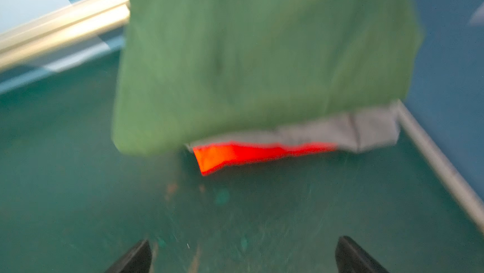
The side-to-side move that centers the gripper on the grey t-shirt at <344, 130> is 10.5 cm right.
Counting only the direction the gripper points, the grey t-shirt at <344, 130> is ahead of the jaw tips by 10.3 cm.
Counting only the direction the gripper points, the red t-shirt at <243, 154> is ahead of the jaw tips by 12.2 cm.
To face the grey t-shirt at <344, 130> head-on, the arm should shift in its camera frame up.
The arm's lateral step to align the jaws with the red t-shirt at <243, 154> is 1.0 cm right.
